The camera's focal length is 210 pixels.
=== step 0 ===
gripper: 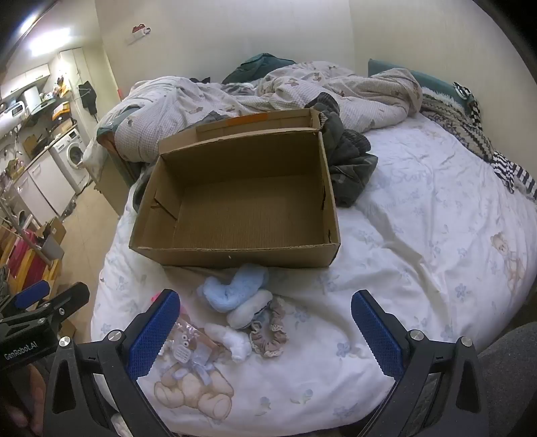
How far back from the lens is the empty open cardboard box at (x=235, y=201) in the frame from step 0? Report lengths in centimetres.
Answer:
37.2 centimeters
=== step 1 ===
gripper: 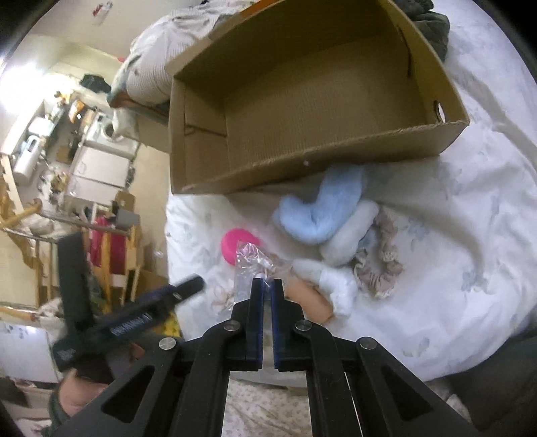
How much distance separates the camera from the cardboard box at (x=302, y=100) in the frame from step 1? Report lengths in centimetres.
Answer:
21.9 centimeters
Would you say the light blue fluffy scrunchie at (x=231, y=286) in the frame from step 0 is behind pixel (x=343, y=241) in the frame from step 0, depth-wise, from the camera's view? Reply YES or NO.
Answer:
NO
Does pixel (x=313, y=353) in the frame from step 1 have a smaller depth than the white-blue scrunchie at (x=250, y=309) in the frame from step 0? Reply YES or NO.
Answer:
YES
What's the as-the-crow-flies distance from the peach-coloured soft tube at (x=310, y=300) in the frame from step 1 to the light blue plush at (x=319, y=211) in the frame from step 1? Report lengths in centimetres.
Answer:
8.8 centimeters
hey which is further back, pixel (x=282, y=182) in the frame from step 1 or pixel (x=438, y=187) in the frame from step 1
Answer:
Pixel (x=282, y=182) in the frame from step 1
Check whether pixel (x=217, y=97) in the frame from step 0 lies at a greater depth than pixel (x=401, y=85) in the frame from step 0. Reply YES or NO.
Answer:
YES
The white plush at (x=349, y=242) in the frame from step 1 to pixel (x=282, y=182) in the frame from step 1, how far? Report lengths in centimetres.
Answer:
11.6 centimeters
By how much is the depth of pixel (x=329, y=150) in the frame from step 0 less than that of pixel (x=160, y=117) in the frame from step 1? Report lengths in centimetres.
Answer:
16.0 centimeters
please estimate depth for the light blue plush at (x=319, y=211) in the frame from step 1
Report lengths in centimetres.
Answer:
15.5 centimeters
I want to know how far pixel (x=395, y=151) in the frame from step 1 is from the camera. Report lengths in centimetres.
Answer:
13.0 centimeters
